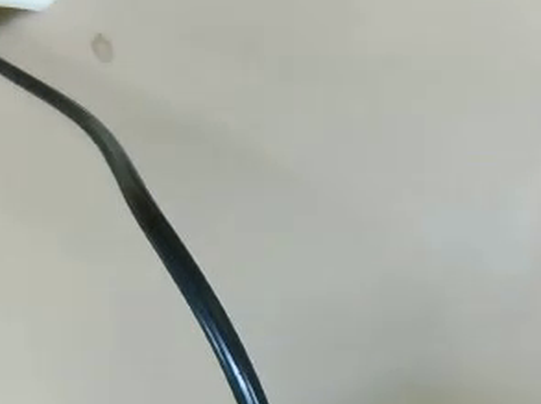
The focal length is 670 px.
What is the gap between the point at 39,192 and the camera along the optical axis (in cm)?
32.0

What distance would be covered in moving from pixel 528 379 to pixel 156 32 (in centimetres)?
22.3

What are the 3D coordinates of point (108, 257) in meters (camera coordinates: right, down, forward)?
(-0.075, 0.025, 0.303)

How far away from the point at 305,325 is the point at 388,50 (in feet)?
0.388

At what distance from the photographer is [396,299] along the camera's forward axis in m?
0.258

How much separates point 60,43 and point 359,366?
21.5 cm

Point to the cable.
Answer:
(168,240)

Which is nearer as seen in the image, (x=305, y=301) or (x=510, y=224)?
(x=510, y=224)

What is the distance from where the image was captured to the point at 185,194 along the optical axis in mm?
293

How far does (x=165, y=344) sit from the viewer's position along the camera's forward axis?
0.289 meters

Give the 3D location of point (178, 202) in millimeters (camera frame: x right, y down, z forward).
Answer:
(-41, 0, 294)

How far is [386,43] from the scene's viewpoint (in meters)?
0.269

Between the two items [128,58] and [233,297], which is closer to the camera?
[233,297]

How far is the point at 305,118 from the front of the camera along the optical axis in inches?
10.93

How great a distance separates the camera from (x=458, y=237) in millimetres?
252

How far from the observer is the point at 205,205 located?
0.948ft

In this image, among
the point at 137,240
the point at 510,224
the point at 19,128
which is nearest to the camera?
the point at 510,224

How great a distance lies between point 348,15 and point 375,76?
3.0 centimetres
